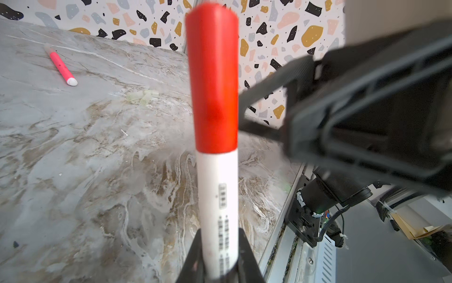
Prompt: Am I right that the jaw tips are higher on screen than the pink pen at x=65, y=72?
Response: no

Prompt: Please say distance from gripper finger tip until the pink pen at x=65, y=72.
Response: approximately 42.2 cm

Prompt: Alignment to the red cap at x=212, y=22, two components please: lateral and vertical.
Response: 0.2 cm left and 9.7 cm up

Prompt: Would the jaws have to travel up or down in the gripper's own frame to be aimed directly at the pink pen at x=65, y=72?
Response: up

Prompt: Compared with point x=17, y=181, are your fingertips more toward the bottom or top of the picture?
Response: bottom

